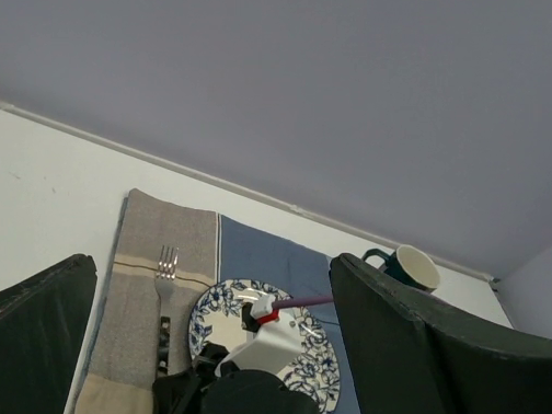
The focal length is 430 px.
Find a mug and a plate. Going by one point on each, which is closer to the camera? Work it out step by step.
Mug: at (407, 264), depth ≈ 66.1 cm
Plate: at (310, 374), depth ≈ 55.8 cm
Comparison: 55.8 < 66.1
Answer: plate
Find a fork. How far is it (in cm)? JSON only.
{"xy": [169, 253], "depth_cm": 59.5}
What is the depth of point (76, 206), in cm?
59.4
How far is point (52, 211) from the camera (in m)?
0.57
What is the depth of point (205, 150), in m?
0.76
